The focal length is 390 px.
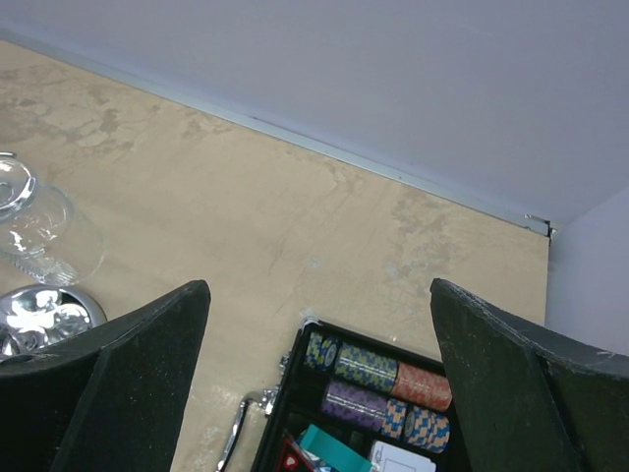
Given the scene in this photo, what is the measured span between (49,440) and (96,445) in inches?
0.58

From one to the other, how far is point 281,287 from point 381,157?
0.270 m

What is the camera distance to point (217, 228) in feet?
1.750

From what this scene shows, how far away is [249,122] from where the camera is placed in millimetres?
620

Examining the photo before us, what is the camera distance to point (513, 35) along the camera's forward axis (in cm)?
41.0

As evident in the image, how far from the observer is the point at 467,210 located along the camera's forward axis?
0.607 m

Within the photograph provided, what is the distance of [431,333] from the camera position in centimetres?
51.4

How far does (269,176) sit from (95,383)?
51.9 centimetres

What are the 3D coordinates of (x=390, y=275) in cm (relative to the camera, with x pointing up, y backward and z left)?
(-4.7, -54.1, -9.5)

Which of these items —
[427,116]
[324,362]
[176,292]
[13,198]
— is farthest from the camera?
[427,116]

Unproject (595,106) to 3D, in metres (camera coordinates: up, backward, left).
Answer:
(0.159, -0.447, -0.320)

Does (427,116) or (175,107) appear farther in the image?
(175,107)

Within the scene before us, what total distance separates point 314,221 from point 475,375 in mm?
464

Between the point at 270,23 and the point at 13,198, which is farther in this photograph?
the point at 270,23

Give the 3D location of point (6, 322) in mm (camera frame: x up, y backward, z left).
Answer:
(-90, -429, 355)

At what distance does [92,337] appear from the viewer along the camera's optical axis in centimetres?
9.2

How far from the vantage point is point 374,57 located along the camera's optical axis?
19.05 inches

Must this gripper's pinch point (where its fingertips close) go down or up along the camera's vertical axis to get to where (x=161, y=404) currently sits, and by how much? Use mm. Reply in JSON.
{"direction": "down", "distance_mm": 28}

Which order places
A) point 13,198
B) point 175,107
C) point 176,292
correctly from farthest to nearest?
point 175,107 > point 13,198 > point 176,292

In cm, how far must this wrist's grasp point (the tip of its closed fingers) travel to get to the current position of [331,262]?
38.7

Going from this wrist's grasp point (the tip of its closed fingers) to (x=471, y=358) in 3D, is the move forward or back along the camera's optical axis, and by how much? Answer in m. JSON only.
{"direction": "back", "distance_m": 0.043}

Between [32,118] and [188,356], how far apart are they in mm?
621

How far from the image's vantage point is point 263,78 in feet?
1.862

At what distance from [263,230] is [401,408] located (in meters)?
0.287

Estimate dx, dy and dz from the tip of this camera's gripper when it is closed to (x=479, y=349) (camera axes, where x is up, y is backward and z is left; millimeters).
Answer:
(-10, 49, -42)

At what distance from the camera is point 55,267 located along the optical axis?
31.5cm

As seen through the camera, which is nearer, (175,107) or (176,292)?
(176,292)
